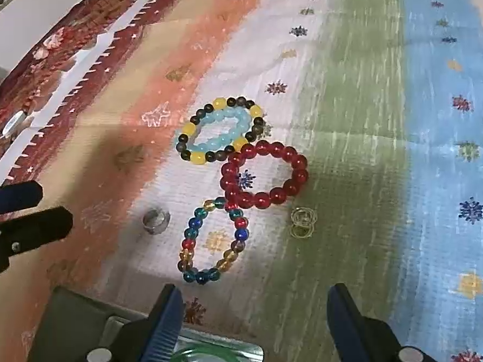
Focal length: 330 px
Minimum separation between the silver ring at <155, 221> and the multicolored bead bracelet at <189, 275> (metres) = 0.022 m
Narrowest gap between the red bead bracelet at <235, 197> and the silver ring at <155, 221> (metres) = 0.051 m
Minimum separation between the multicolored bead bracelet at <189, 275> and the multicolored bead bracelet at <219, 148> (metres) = 0.043 m
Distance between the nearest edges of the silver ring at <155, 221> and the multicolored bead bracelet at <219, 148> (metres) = 0.055 m
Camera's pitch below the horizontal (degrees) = 52°
